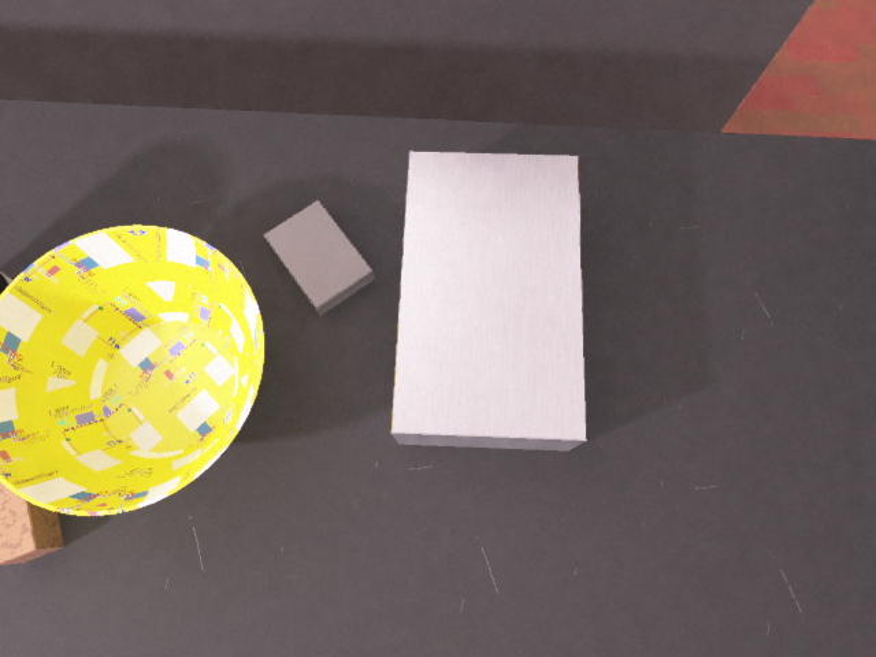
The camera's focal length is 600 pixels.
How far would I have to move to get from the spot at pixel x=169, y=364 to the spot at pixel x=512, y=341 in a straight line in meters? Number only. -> 0.234
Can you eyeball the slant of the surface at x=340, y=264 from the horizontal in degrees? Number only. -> 0
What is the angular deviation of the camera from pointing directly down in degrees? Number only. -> 17
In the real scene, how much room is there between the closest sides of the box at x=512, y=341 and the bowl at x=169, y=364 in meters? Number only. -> 0.075
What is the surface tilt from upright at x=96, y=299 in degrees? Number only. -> 30
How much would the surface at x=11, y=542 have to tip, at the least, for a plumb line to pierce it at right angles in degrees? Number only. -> 0
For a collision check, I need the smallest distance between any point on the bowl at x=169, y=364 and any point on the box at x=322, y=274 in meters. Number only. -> 0.049
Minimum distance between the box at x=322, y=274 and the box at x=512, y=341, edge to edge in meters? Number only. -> 0.024
